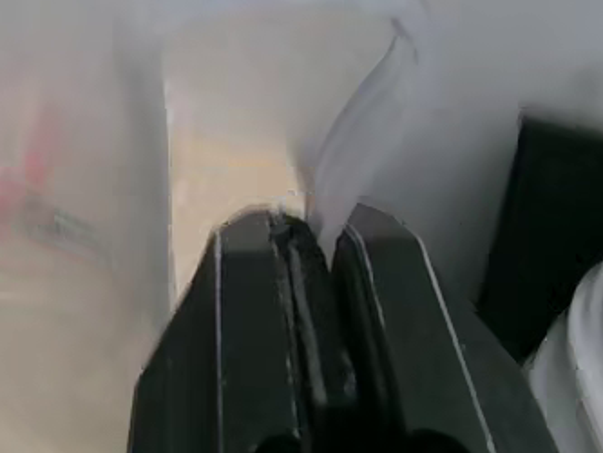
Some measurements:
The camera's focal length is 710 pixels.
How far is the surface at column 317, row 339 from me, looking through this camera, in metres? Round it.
0.07 m.

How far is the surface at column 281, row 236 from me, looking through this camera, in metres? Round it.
0.08 m.

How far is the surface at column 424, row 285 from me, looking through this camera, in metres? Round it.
0.07 m.

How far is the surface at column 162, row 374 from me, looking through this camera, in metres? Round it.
0.06 m.

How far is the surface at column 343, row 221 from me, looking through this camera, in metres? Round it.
0.08 m.

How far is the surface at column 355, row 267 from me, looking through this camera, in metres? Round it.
0.07 m.

